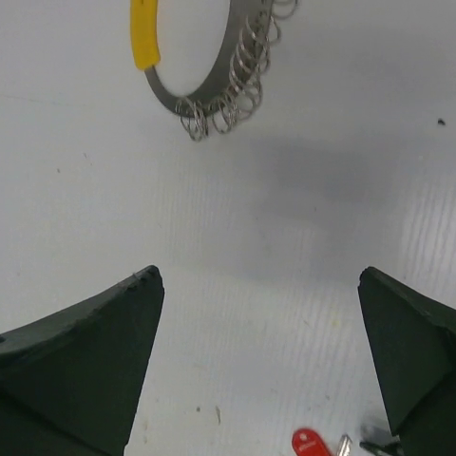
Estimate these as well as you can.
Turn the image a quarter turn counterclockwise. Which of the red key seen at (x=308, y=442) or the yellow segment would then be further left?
The yellow segment
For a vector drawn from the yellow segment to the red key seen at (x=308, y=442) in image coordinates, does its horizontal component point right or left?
Right
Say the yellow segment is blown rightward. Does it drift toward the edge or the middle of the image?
The middle
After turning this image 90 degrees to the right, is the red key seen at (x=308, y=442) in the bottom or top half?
Bottom
